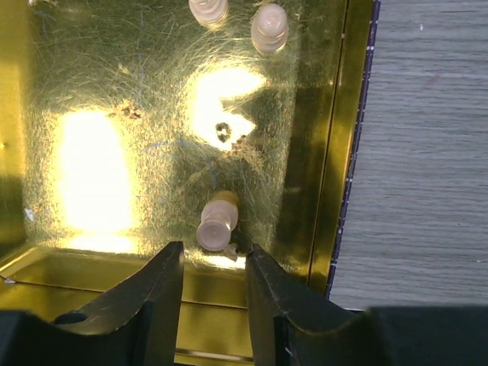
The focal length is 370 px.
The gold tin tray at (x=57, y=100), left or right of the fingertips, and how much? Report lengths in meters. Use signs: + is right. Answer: -0.075
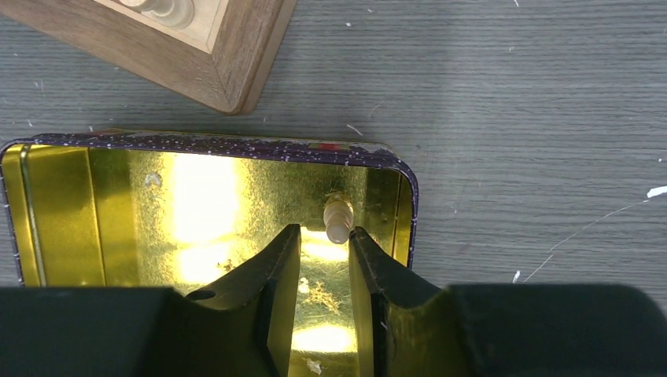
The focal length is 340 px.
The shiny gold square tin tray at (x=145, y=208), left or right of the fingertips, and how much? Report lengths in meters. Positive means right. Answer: -0.101
